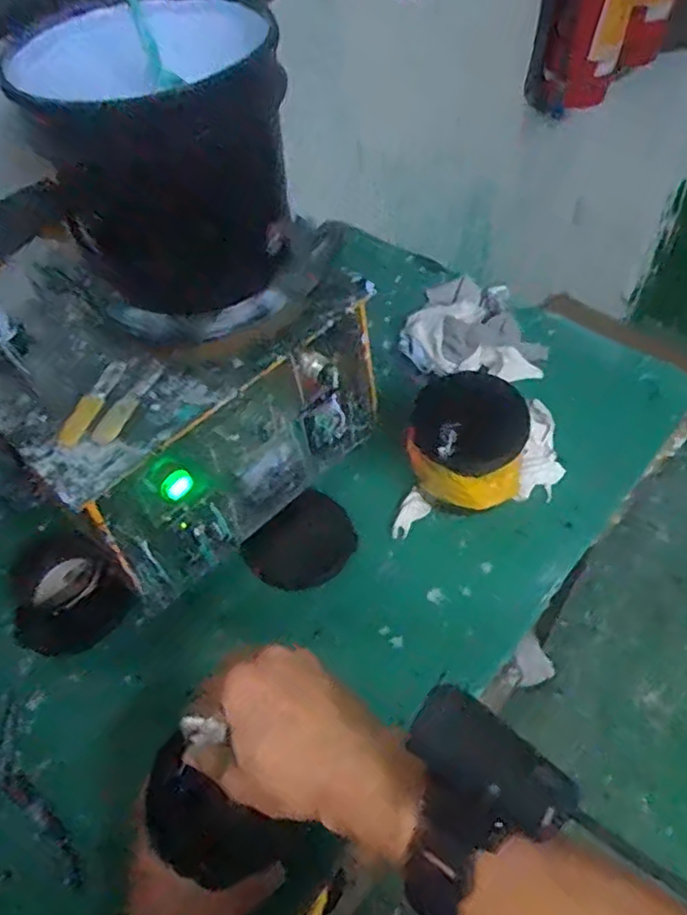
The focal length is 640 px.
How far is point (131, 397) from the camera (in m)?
0.538
